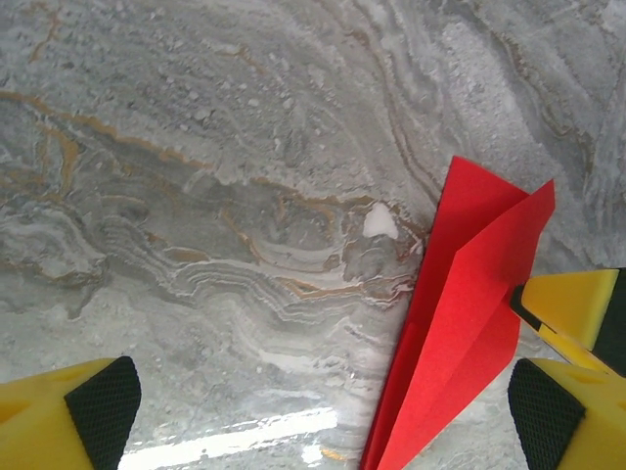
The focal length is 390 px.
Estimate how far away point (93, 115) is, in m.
0.134
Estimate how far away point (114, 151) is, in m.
0.137
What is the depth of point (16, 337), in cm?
12.3
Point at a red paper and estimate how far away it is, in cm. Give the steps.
Location: (460, 335)
Endpoints: (426, 444), (505, 182)
Size in pixels = sqrt((505 - 426)**2 + (444 - 182)**2) = 274 px
True size ~ 15.8 cm
Depth = focal length * true size / size in pixels = 390 * 15.8 / 274 = 22.5 cm
